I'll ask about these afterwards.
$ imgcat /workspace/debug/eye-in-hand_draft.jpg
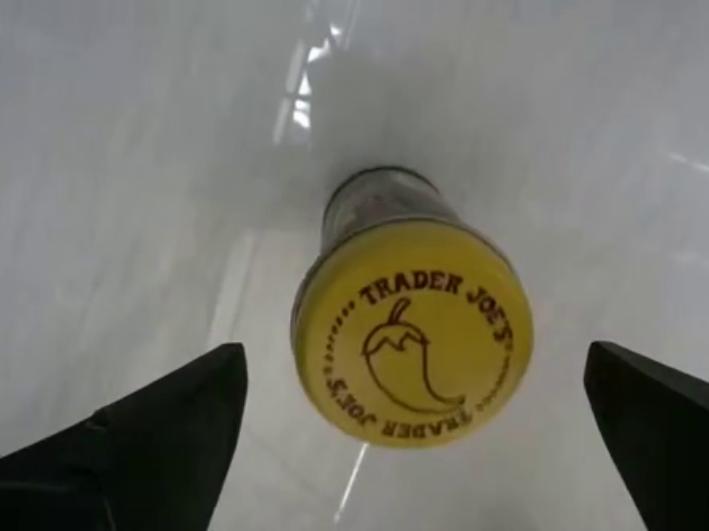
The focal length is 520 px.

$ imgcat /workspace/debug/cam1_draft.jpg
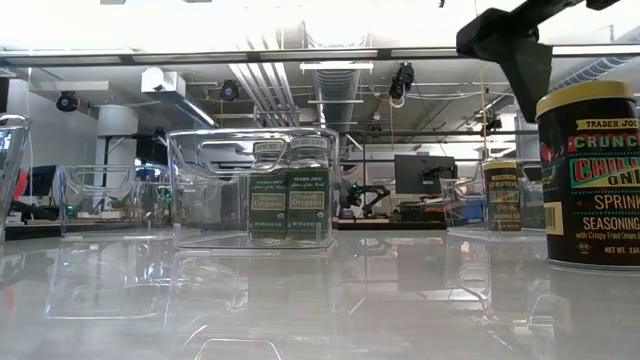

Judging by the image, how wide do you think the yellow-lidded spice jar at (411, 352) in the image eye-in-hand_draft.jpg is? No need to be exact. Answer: 5cm
